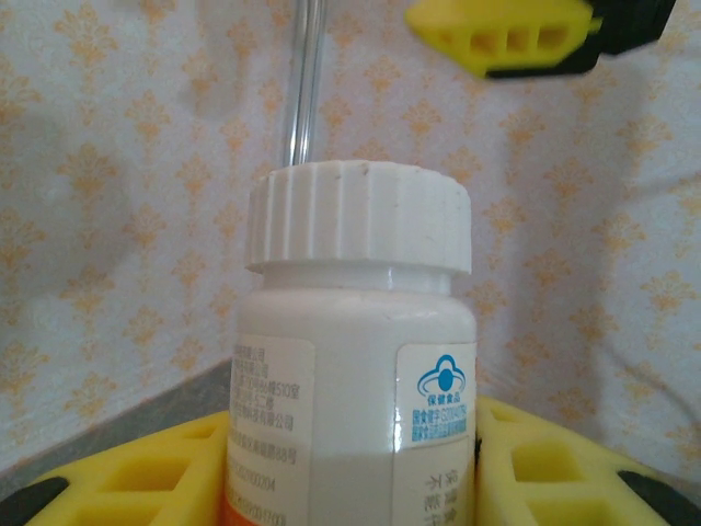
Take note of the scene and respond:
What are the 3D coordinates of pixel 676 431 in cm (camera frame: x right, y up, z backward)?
(43.1, -21.7, -55.6)

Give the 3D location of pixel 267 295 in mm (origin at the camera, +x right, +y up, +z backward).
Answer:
(-12, -5, -67)

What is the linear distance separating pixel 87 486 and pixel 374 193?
57 millimetres

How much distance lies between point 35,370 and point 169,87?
0.332 metres

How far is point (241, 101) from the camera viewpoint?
1.962ft

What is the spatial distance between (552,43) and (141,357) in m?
0.539

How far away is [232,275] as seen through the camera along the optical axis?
0.663 meters

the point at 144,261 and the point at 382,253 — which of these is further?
the point at 144,261

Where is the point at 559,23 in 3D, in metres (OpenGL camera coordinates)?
(0.074, 0.083, -0.147)

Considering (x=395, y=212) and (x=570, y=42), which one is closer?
(x=395, y=212)

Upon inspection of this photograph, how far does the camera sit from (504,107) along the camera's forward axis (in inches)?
23.18

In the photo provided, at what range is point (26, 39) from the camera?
0.358 m

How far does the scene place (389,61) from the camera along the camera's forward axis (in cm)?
64.6

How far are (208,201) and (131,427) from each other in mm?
295

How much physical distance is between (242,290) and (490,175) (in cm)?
41.5

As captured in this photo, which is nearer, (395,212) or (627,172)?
(395,212)

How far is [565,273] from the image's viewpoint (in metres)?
0.585

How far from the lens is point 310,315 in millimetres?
61

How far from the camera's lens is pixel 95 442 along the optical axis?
1.509ft

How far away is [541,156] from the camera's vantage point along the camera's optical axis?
578 millimetres

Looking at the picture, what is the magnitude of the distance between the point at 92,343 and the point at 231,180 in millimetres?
278

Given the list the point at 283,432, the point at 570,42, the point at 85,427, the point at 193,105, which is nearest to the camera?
the point at 283,432

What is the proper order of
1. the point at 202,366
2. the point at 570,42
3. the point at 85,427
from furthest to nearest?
the point at 202,366, the point at 85,427, the point at 570,42
